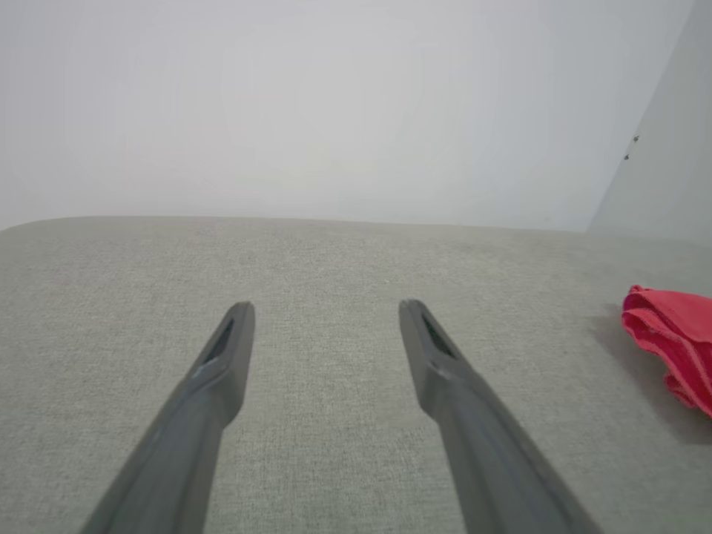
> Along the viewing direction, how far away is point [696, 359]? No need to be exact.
0.24 m
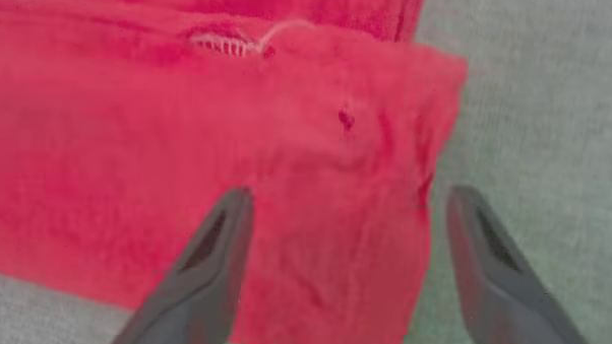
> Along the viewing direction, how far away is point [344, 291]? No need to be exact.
0.14 m
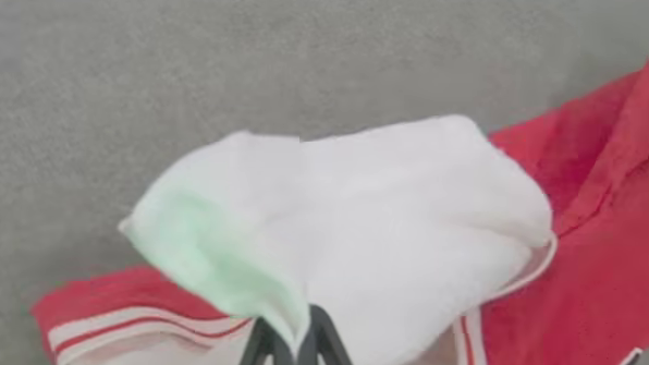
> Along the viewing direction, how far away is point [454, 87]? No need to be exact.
0.34 m
